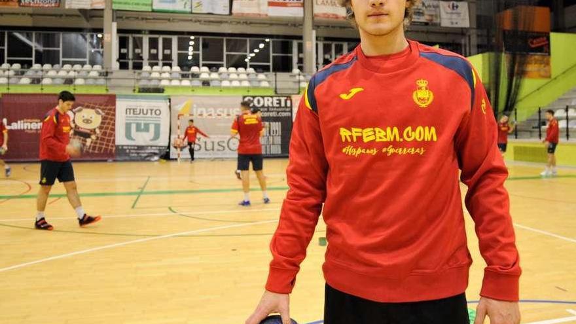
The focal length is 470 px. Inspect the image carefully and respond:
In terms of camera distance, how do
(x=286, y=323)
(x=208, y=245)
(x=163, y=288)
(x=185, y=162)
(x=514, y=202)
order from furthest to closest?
(x=185, y=162) > (x=514, y=202) > (x=208, y=245) > (x=163, y=288) > (x=286, y=323)

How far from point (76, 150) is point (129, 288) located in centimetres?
315

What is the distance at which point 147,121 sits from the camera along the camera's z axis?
2078 cm

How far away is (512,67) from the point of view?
18.4 metres

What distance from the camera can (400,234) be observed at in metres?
1.47

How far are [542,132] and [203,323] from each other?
64.1 ft

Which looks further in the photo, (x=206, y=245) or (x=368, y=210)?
(x=206, y=245)

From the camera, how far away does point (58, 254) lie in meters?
5.25

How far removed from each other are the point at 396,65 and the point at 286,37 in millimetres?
27039

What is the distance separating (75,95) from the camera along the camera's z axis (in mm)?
19906

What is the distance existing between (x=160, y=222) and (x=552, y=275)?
535cm

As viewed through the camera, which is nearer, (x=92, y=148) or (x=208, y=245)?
(x=208, y=245)

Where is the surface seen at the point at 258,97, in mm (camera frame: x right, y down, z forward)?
(-1397, -3009, 21844)

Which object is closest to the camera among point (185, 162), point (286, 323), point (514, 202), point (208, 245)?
point (286, 323)

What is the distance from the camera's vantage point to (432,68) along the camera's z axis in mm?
1538

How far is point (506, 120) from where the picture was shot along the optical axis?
52.4 ft

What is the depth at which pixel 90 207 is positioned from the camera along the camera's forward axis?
8812 millimetres

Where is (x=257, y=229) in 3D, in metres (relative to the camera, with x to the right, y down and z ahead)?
(-0.44, 0.96, 6.66)

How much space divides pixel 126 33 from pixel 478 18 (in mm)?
18220

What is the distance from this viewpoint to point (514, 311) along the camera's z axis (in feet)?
4.59

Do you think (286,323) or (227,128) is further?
(227,128)

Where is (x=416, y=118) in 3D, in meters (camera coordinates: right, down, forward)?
(0.41, -0.14, 1.49)

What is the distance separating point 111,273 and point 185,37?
23.9 m
